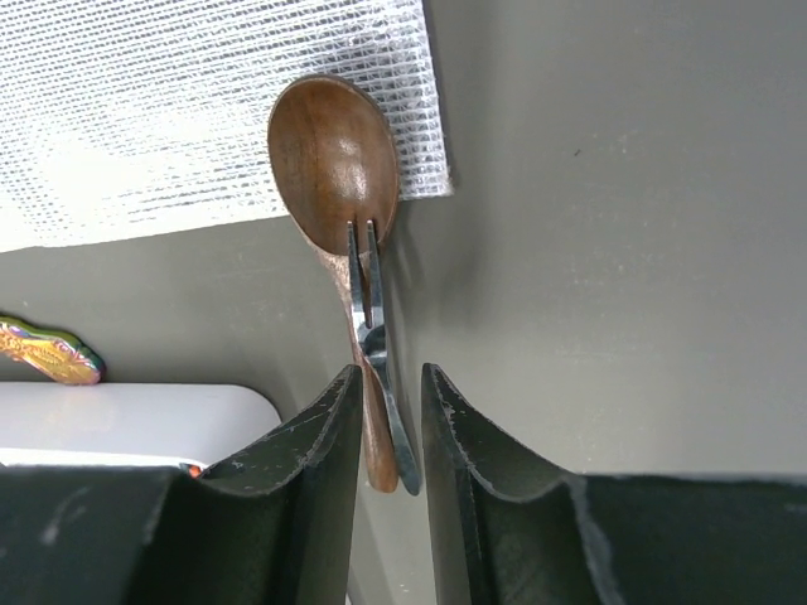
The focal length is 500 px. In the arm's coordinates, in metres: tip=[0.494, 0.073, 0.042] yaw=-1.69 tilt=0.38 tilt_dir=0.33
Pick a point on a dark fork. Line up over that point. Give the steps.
Dark fork: pixel (375, 333)
Going straight down, the gripper lands at: (392, 369)
Offset right in the image ≈ -0.005 m
Offset up in the image ≈ 0.015 m
Image right, in the arm's axes = (cos(yaw), sin(yaw)) = (cos(-1.69), sin(-1.69)) = (-0.119, -0.993)
Image up, in the arm's axes = (-sin(yaw), cos(yaw)) = (0.993, -0.119)
Move = offset right × image right + offset up × image up = -0.005 × (-0.119, -0.993) + 0.015 × (0.993, -0.119) = (0.015, 0.003) m
Target = tip + move = (0.494, 0.073) + (0.015, 0.003) = (0.509, 0.076) m
Length of the move = √(0.015² + 0.003²) = 0.015 m
Already lined up (within 0.02 m)? 0.015 < 0.02, so yes
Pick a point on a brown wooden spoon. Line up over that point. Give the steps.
Brown wooden spoon: pixel (330, 156)
Going straight down, the gripper lands at: (392, 369)
Offset right in the image ≈ -0.017 m
Offset up in the image ≈ 0.061 m
Image right, in the arm's axes = (cos(yaw), sin(yaw)) = (cos(-1.69), sin(-1.69)) = (-0.119, -0.993)
Image up, in the arm's axes = (-sin(yaw), cos(yaw)) = (0.993, -0.119)
Move = offset right × image right + offset up × image up = -0.017 × (-0.119, -0.993) + 0.061 × (0.993, -0.119) = (0.063, 0.010) m
Target = tip + move = (0.494, 0.073) + (0.063, 0.010) = (0.557, 0.083) m
Length of the move = √(0.063² + 0.010²) = 0.064 m
Already lined up (within 0.02 m)? 0.064 ≥ 0.02, so no
